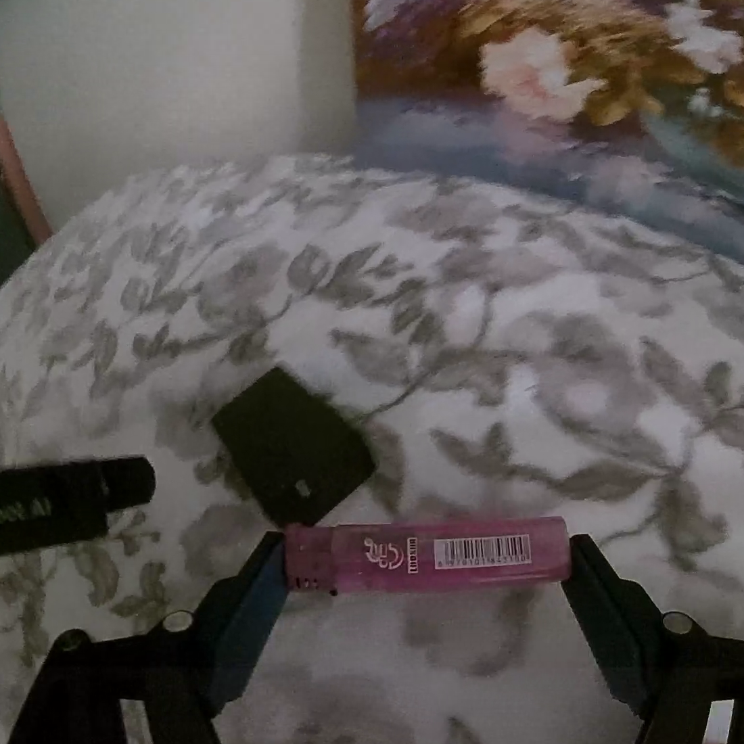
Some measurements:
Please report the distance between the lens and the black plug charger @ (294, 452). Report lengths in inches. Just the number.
5.1

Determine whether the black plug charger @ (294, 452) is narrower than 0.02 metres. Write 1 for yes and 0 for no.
0

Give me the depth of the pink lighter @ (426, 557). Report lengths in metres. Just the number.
0.105

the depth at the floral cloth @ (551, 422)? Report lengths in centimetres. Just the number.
15.9

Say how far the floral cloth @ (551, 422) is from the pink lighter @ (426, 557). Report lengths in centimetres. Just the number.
8.2

